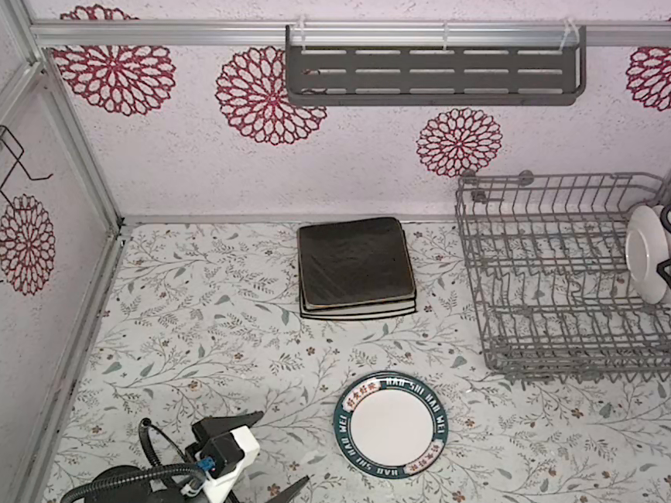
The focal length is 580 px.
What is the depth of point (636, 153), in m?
1.16
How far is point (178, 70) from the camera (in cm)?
101.1
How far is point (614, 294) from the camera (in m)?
1.11
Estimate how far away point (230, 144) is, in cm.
113.8
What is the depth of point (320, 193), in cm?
124.0
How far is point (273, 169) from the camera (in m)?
1.19
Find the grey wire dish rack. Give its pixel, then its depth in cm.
(547, 256), 118.0 cm
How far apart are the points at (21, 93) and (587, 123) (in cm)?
99.3
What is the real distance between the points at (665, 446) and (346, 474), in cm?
51.0
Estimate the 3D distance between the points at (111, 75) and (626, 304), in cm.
103.3
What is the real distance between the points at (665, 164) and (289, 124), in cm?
76.6
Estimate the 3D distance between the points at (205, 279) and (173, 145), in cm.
27.3
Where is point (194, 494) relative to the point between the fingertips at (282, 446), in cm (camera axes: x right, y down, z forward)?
-7.3, 1.4, -10.9
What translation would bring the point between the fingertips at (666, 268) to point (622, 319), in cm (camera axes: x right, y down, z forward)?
-2.0, 9.4, 11.6
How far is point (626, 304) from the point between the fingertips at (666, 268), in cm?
15.8
